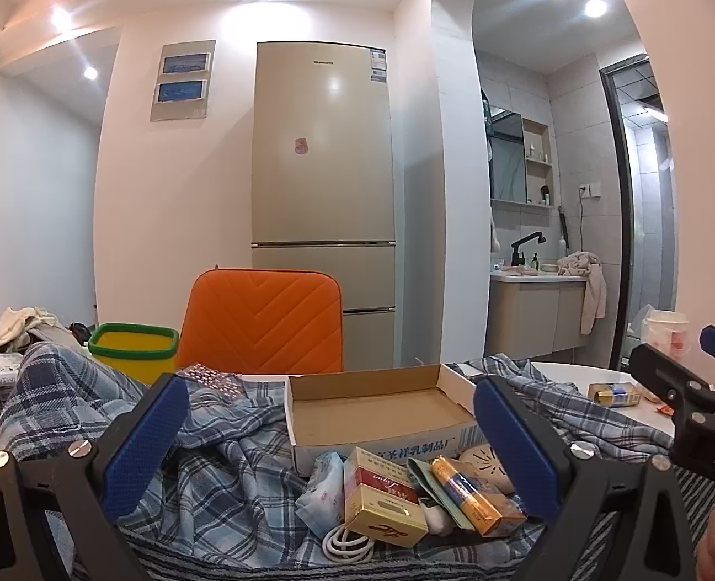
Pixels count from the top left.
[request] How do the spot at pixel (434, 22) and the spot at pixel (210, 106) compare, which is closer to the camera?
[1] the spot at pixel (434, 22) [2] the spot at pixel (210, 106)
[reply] 1
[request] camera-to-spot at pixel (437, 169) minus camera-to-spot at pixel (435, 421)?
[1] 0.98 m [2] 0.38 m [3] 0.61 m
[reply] 1
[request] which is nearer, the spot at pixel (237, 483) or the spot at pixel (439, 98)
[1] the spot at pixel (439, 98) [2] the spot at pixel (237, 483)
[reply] 2
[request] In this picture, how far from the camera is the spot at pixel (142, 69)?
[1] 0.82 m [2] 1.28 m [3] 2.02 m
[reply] 2
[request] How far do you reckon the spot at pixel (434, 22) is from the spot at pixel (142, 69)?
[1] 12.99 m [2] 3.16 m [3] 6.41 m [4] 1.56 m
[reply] 4
